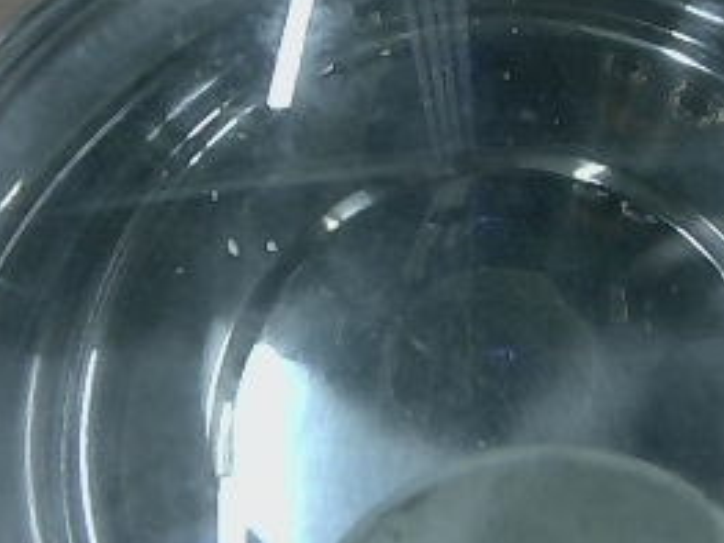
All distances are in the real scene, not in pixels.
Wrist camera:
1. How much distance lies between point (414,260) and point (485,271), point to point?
~1.7 cm
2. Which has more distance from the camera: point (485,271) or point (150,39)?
point (485,271)
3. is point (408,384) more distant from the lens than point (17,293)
yes
